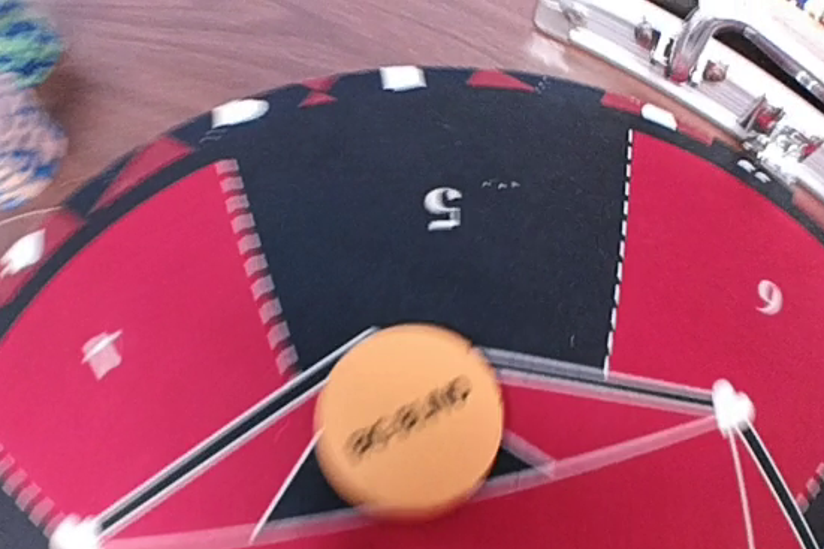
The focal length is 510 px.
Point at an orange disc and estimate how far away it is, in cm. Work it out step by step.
Location: (409, 412)
Endpoints: (409, 325), (409, 516)
Apparent size = 516 - 325 = 191 px
Real size ~ 5.1 cm
Depth = focal length * real size / apparent size = 510 * 5.1 / 191 = 13.6 cm
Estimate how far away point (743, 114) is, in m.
0.144
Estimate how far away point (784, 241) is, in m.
0.148
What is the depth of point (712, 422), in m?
0.135
